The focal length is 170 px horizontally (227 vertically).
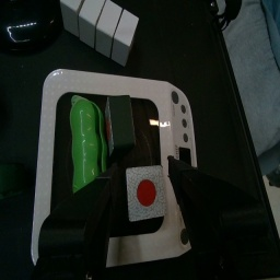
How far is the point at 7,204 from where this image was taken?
0.513 feet

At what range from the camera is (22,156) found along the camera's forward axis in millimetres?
167

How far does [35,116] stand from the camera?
0.582ft

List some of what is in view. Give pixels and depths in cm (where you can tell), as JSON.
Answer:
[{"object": "white tray", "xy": [55, 142]}, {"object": "green pod-like toy", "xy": [83, 142], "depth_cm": 14.1}]

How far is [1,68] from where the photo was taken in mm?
178
